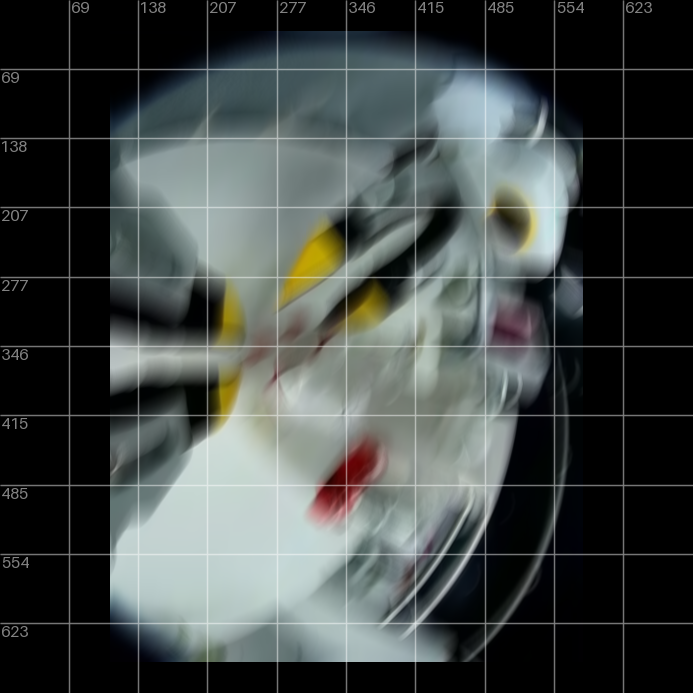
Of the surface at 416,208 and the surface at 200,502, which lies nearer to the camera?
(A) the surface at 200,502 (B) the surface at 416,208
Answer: B
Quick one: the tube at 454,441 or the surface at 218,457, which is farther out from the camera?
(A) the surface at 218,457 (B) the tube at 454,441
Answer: A
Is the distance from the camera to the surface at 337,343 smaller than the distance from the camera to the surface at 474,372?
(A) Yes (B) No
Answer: A
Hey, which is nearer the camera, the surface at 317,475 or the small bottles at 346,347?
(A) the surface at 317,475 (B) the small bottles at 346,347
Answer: A
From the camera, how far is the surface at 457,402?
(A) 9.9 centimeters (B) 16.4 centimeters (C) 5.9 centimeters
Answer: A
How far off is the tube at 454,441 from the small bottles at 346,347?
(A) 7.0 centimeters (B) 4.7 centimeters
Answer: A
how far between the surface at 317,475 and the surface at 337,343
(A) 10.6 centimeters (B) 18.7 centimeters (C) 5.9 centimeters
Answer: C
